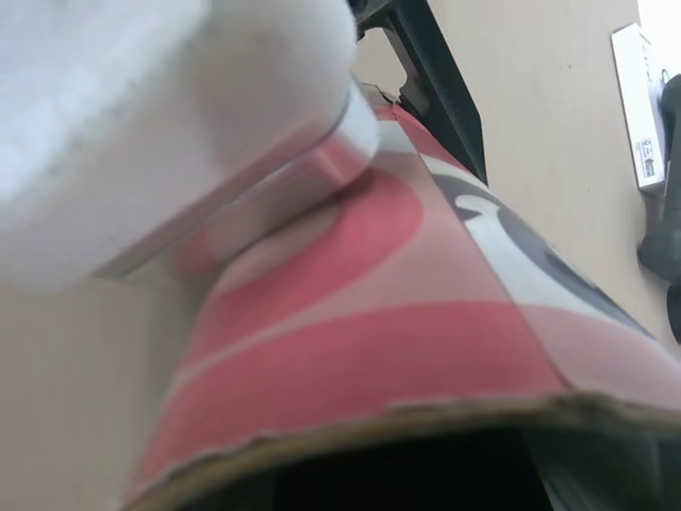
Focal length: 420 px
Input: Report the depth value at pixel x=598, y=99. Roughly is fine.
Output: Approx. 40 centimetres.
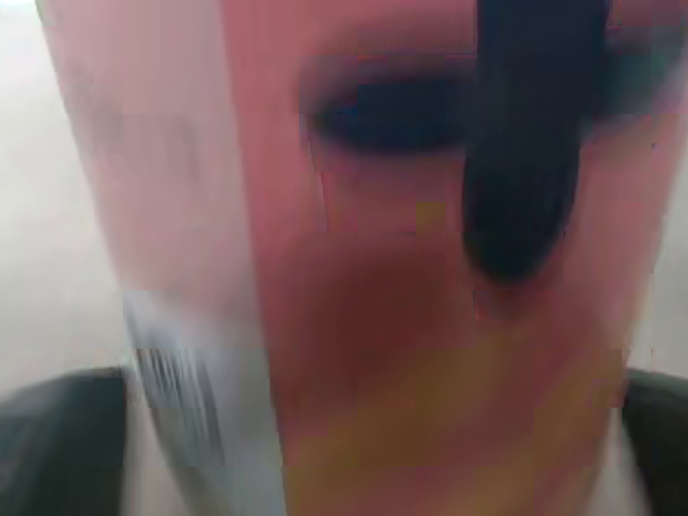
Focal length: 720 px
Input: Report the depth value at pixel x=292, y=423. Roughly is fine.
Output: Approx. 6 centimetres.
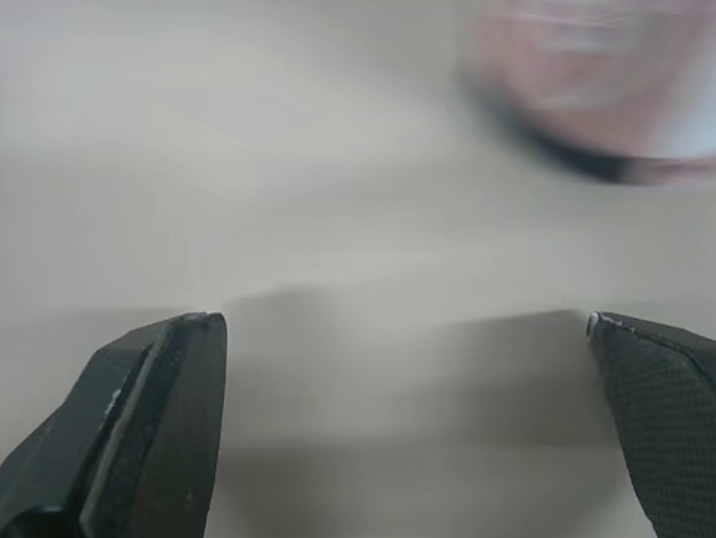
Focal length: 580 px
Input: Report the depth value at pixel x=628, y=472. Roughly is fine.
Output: Approx. 9 centimetres.
